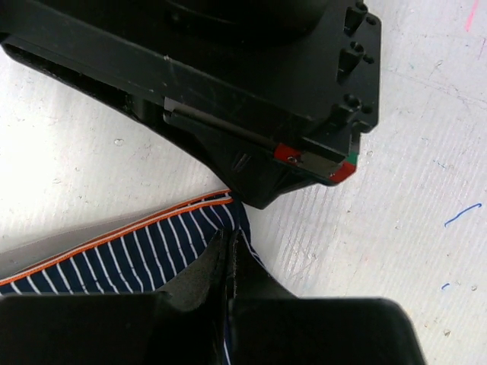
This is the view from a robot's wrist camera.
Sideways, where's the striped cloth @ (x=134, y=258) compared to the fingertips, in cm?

About 5.2 cm to the left.

